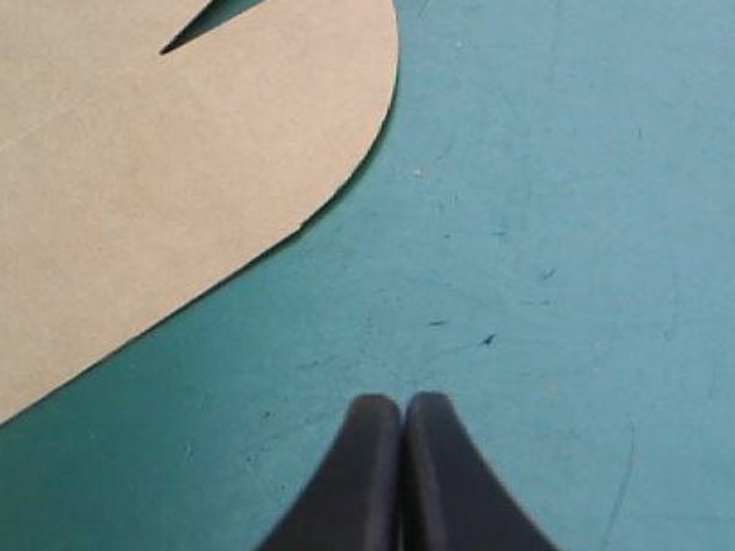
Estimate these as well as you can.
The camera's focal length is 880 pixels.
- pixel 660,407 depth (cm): 29.8
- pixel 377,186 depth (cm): 33.7
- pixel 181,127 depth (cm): 34.8
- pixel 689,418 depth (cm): 29.6
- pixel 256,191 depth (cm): 33.5
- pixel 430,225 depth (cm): 32.9
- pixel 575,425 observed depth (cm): 29.7
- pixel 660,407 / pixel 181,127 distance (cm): 20.7
